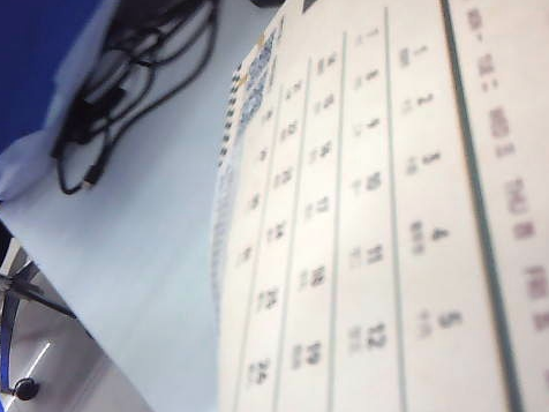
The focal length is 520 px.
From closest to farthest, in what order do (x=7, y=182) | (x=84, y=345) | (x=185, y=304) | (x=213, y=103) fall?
(x=185, y=304)
(x=213, y=103)
(x=7, y=182)
(x=84, y=345)

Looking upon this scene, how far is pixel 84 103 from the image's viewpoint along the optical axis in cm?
58.0

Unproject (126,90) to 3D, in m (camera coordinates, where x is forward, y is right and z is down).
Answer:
(0.554, -0.154, -0.120)

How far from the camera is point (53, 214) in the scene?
1.723ft

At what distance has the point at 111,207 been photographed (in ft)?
1.527

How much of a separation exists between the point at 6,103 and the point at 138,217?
280mm

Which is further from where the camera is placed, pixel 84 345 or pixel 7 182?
pixel 84 345

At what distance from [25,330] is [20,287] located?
0.962 feet

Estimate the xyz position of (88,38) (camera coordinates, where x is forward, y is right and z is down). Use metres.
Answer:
(0.576, -0.201, -0.180)

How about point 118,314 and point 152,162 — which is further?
point 152,162

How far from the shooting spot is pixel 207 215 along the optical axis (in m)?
0.382

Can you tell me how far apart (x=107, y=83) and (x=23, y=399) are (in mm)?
1698

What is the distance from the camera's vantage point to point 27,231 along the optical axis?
54.1 cm

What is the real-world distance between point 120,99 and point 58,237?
0.510ft

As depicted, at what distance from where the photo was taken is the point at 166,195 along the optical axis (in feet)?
1.389

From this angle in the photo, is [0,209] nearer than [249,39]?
No

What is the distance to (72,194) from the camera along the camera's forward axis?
521mm

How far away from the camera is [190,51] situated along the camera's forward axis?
51.2cm

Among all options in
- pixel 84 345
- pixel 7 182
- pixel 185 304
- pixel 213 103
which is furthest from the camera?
pixel 84 345

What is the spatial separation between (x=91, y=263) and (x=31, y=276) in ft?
5.509

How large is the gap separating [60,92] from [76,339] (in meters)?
1.509

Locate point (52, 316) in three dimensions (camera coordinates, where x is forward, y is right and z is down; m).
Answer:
(2.046, -0.868, 0.434)

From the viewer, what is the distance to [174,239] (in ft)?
1.281
